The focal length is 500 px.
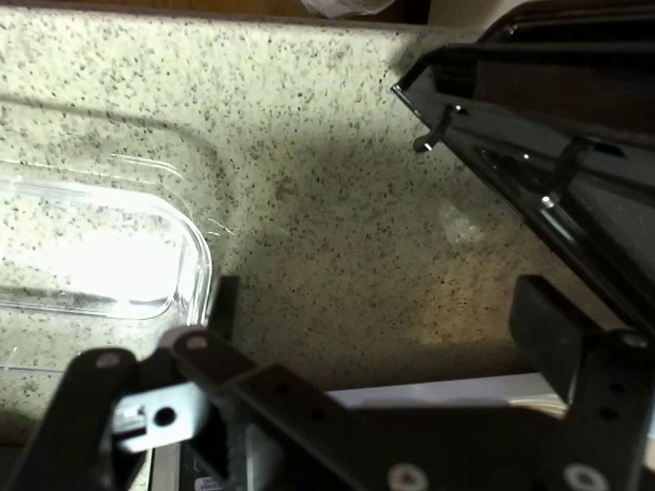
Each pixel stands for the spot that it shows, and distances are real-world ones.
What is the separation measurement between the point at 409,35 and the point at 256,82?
0.366 feet

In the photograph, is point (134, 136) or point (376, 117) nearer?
point (134, 136)

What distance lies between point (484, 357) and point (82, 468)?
1.468ft

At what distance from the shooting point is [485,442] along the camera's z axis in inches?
3.52

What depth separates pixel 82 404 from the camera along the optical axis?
8.9 centimetres

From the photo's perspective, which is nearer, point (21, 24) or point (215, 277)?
point (21, 24)

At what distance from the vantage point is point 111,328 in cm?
37.6

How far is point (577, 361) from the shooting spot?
13.1 centimetres

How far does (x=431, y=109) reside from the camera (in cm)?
32.6

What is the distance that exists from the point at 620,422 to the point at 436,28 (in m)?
0.33

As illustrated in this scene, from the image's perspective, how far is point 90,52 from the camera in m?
0.31

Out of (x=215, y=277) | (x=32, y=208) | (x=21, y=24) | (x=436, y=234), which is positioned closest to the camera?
(x=21, y=24)

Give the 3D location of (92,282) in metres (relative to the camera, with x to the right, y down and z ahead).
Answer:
(-0.175, 0.028, 0.360)

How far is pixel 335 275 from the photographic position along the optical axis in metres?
0.41

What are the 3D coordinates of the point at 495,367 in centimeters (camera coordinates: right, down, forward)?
(15.7, 11.5, 48.6)

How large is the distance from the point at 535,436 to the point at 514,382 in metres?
0.37

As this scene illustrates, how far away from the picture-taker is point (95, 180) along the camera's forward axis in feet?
1.10

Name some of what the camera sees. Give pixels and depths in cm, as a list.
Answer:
- worktop (325, 171): 37.5 cm
